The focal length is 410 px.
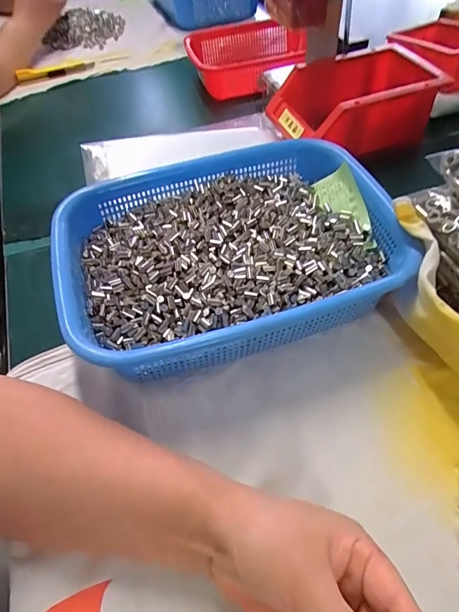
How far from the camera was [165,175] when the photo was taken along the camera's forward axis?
40.7 cm

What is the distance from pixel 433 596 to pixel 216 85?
63.1 centimetres

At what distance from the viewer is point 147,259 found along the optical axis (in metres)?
0.358

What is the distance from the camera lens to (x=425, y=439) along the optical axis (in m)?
0.304

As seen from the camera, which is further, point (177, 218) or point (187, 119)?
point (187, 119)

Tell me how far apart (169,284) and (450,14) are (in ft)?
2.142

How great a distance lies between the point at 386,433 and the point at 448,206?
0.583 feet

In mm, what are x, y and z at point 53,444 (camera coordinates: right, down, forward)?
(-105, 83, 246)

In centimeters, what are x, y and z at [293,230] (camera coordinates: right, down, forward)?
(5.8, -6.8, 37.2)

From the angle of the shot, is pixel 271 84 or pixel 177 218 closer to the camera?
pixel 177 218

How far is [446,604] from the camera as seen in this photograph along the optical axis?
0.805ft

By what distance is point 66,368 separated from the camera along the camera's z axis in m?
0.347

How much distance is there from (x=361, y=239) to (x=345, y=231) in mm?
15

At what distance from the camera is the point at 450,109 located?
0.542 m

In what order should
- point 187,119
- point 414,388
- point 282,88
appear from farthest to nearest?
point 187,119 > point 282,88 > point 414,388

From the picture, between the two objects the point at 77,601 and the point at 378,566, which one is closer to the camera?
the point at 378,566

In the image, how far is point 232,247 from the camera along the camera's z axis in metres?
0.366

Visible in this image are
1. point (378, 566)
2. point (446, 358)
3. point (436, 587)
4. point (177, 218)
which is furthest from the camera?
point (177, 218)

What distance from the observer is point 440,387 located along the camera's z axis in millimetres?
329

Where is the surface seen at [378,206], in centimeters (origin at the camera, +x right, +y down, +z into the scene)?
(13.4, -9.0, 37.1)

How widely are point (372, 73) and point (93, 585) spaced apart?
2.017 feet

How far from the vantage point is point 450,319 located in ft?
0.883

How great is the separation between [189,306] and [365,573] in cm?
20.8
